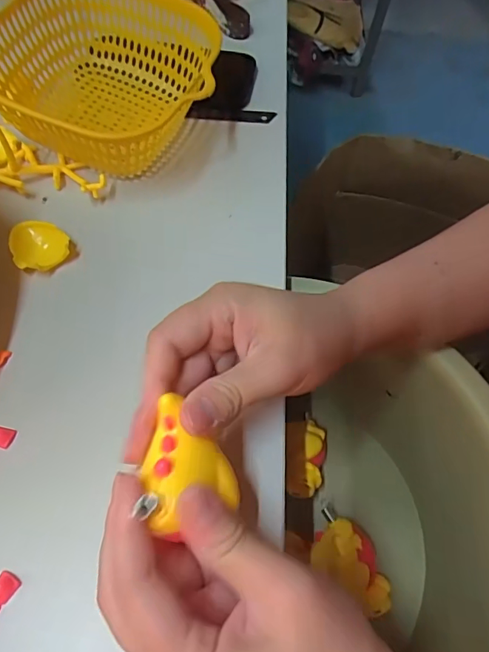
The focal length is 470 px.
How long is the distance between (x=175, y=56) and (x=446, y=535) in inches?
17.60

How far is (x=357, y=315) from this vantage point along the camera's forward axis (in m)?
0.27

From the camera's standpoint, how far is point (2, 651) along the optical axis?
0.724 ft

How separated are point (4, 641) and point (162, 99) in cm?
40.9

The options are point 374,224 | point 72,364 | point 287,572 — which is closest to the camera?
point 287,572

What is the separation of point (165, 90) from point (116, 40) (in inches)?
2.34

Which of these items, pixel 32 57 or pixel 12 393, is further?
pixel 32 57

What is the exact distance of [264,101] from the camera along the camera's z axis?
44.1cm

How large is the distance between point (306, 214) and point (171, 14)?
0.72m

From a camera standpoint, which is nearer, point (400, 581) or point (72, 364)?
point (72, 364)

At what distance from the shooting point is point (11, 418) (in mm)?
278

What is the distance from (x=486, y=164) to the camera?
0.91 metres

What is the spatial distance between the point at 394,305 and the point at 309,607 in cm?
16.7

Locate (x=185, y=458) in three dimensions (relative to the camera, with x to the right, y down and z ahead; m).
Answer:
(-0.026, 0.059, 0.209)

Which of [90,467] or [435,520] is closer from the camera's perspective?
[90,467]

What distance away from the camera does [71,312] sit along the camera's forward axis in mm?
324

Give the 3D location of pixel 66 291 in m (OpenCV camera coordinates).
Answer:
(-0.126, -0.024, 0.329)

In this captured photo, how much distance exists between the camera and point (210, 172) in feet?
1.35

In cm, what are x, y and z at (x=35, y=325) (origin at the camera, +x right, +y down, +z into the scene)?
(-14.0, 0.0, 31.2)

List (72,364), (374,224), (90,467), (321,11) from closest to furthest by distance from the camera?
(90,467), (72,364), (374,224), (321,11)

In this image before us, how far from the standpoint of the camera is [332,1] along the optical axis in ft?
4.94

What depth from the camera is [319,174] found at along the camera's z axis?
95.9cm

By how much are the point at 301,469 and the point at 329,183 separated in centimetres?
74.4
